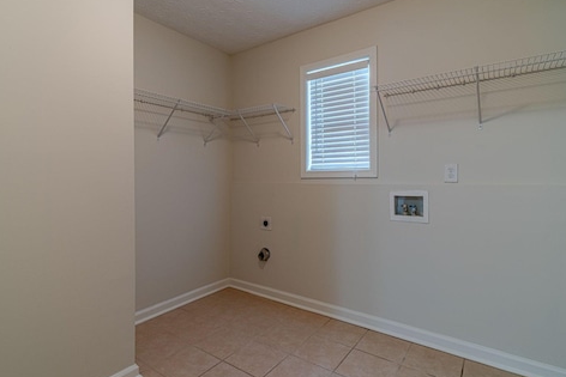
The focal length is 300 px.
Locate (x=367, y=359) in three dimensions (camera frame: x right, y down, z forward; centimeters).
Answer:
(51, 105, 188)

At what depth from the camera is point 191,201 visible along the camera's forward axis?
8.80ft

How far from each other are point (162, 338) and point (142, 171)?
48.4 inches

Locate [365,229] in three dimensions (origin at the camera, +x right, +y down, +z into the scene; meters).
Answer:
(0.61, 0.30, 2.26)

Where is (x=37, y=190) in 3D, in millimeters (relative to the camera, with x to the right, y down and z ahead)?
(-1096, 10, 1278)

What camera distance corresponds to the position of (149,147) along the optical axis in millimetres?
2328

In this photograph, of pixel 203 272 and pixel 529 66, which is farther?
pixel 203 272

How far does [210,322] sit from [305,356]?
2.64 feet

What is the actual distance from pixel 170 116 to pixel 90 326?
5.22ft

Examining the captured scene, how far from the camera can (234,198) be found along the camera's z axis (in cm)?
304

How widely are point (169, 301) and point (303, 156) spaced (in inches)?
66.3

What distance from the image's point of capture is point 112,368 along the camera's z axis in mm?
1572

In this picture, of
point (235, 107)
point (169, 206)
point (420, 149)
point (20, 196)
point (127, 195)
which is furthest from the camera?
point (235, 107)

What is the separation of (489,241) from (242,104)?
229 cm

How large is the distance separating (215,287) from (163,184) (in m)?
1.16

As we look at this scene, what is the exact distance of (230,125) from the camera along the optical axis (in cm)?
304

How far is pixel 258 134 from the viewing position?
285 centimetres

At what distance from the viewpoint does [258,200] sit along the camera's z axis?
9.37 ft

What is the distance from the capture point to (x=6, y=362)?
122cm

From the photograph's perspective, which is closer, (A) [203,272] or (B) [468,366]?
(B) [468,366]

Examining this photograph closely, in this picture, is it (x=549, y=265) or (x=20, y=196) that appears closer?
(x=20, y=196)

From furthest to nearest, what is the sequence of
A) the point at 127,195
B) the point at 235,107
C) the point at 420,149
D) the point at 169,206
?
the point at 235,107 → the point at 169,206 → the point at 420,149 → the point at 127,195

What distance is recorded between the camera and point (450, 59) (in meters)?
1.92
